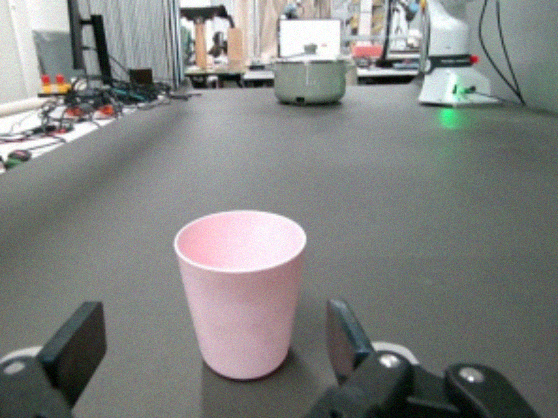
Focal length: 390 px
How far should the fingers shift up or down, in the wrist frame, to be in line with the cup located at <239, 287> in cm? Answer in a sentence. In gripper coordinates, the vertical delta from the gripper's pointing axis to the cup located at <239, 287> is 0.6 centimetres up.
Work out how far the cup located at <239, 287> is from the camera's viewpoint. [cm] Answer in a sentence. The distance from the camera to the cup located at <239, 287> is 19.5 centimetres.
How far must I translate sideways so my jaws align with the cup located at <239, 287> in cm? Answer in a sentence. In the left-right direction, the cup located at <239, 287> is displaced from the claw by 0.9 centimetres to the right.
